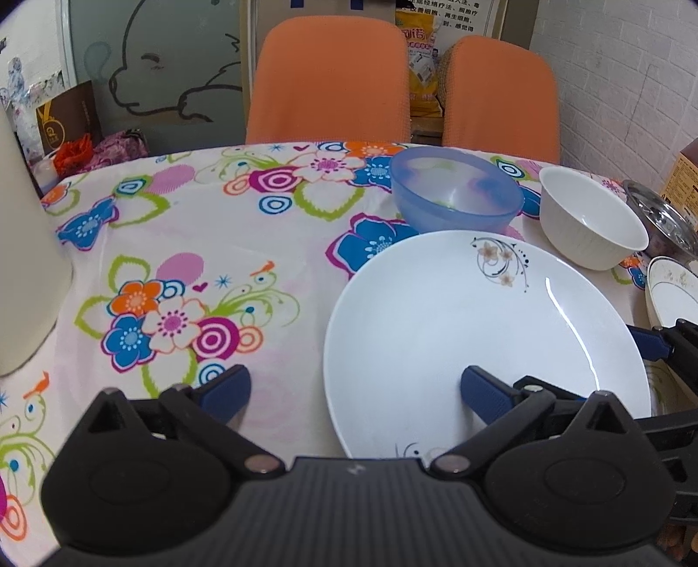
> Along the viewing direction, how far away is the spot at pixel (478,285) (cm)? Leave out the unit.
18.0
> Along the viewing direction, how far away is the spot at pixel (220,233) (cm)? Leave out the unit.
21.2
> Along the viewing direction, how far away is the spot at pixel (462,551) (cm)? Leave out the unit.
3.6
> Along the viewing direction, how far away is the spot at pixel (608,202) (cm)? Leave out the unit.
23.0
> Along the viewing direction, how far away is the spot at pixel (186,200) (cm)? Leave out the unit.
23.7
